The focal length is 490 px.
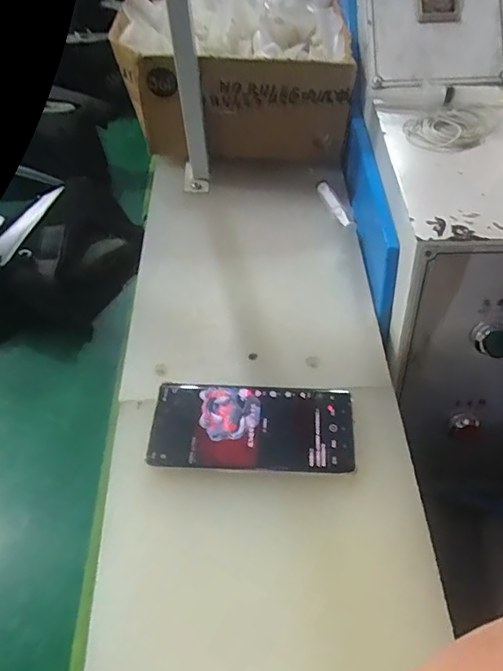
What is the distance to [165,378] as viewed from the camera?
1.435 feet

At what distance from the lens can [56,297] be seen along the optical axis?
1.709 feet

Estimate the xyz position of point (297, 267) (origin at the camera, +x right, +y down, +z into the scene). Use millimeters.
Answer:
(48, -70, 508)

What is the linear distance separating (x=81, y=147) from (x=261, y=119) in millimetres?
237

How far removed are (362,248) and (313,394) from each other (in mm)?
198

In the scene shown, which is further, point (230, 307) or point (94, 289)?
point (94, 289)

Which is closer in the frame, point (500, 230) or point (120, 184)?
point (500, 230)

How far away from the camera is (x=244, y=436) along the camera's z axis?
1.256 ft

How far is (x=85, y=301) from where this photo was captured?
0.538m

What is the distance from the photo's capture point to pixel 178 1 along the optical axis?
0.470 m

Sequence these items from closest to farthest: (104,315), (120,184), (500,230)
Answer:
(500,230), (104,315), (120,184)

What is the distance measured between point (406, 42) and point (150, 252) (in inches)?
14.37

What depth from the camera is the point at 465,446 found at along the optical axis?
51.0cm

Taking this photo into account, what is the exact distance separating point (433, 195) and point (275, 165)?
0.827ft

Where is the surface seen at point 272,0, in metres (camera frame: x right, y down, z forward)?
(0.029, -0.448, 0.675)

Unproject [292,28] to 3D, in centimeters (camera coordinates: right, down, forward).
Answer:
(5.3, -39.1, 64.3)

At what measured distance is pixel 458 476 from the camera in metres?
0.525

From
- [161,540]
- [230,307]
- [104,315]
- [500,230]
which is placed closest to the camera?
[161,540]

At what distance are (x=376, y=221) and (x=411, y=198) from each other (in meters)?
0.066

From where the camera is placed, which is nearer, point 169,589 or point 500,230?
point 169,589

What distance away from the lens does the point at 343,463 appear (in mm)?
367

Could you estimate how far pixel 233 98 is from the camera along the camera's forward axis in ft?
1.905

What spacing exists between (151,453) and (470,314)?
0.982 ft
